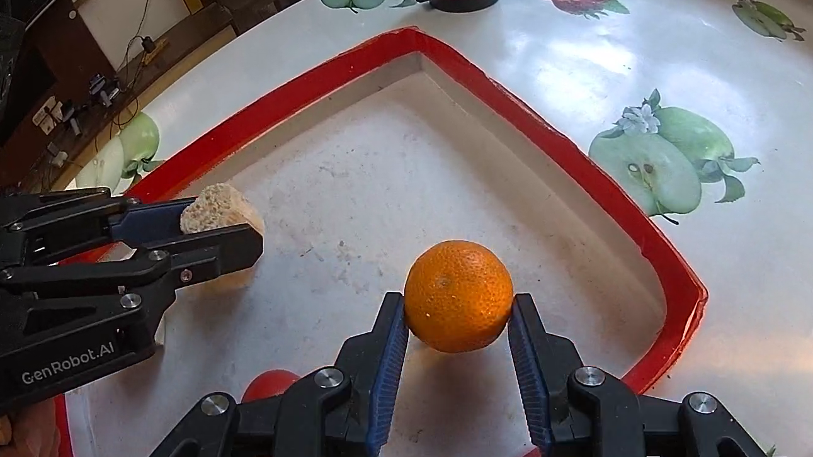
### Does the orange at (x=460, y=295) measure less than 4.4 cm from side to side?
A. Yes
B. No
A.

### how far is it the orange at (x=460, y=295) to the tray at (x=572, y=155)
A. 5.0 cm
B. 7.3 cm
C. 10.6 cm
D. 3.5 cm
B.

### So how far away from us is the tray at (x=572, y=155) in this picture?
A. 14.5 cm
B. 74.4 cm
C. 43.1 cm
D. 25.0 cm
A.

